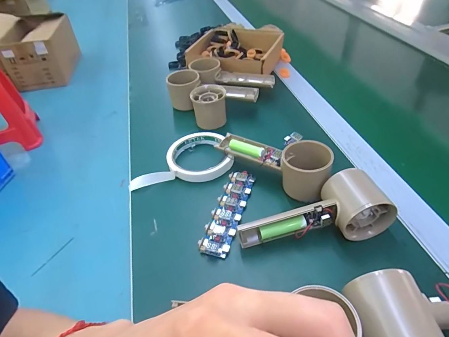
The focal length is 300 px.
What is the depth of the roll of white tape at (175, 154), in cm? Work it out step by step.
Opposite edges: (129, 182), (230, 168)
Real size ≈ 14.8 cm
Size in the image = √((230 - 129)² + (182 - 168)²) = 102 px
Depth = focal length × real size / size in the image = 300 × 14.8 / 102 = 43.5 cm
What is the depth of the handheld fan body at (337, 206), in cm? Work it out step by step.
Opposite edges: (243, 248), (371, 179)
Real size ≈ 15.2 cm
Size in the image = √((371 - 243)² + (248 - 179)²) = 145 px
Depth = focal length × real size / size in the image = 300 × 15.2 / 145 = 31.4 cm
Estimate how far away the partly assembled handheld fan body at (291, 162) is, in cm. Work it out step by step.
Opposite edges: (215, 145), (320, 197)
Real size ≈ 15.7 cm
Size in the image = √((320 - 215)² + (197 - 145)²) = 117 px
Depth = focal length × real size / size in the image = 300 × 15.7 / 117 = 40.3 cm
